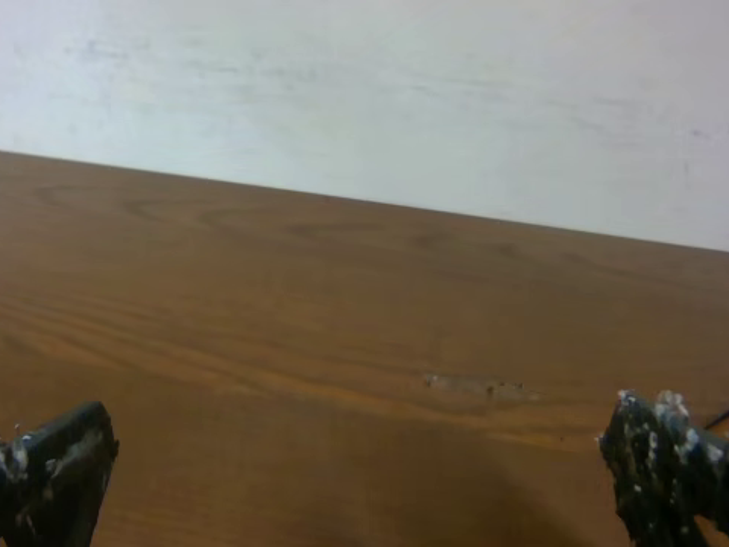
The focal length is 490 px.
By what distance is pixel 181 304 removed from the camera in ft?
1.34

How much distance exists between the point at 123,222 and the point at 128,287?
131 millimetres

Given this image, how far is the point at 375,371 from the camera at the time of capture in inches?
14.26

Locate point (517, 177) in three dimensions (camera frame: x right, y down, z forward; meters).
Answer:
(0.179, -0.113, 0.584)

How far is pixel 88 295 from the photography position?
409mm

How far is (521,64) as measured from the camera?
0.53m

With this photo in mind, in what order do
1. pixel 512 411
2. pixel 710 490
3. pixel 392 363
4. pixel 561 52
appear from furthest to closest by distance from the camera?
pixel 561 52
pixel 392 363
pixel 512 411
pixel 710 490

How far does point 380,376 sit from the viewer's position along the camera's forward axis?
0.36 metres

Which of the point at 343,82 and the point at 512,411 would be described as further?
the point at 343,82

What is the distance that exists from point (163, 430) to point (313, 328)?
13.9 centimetres

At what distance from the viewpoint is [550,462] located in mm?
306

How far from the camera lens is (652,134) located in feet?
1.78

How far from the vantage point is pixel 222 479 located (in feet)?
0.90

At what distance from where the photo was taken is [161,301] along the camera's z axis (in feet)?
1.34

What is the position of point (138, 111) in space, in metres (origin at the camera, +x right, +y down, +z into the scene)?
(-0.283, -0.203, 0.605)

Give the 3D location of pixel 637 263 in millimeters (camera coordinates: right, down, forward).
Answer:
(297, -11, 543)

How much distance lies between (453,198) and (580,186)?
0.15m

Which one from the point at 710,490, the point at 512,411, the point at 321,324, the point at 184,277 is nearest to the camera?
the point at 710,490

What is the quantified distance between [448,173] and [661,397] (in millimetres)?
332

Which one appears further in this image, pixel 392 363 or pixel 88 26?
pixel 88 26

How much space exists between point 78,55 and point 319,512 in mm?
597

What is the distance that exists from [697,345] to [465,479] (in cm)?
26.7
